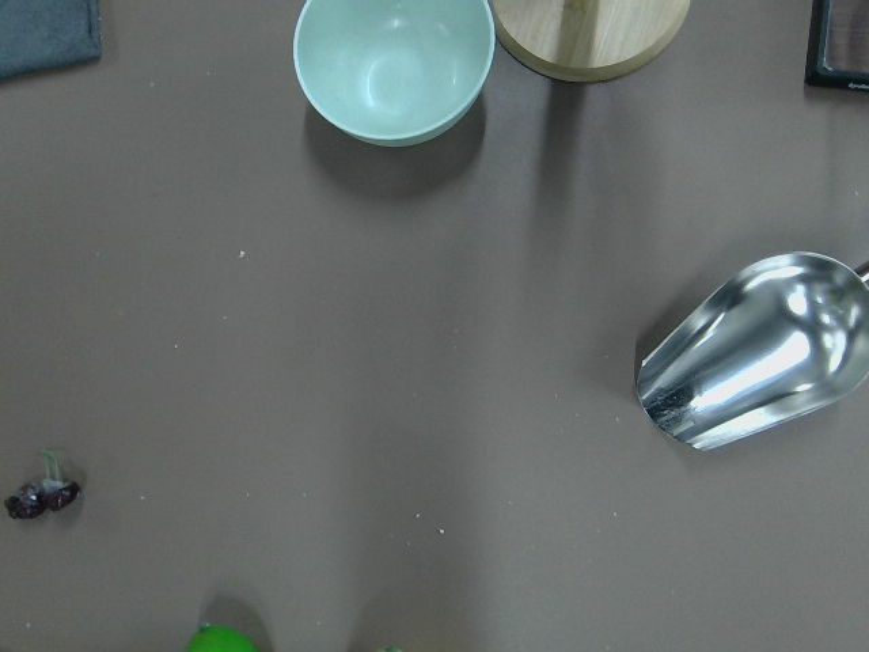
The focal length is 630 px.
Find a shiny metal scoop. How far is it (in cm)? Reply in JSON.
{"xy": [774, 347], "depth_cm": 40.0}
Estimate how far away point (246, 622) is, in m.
0.44
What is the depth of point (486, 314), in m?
0.45
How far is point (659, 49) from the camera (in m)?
0.45
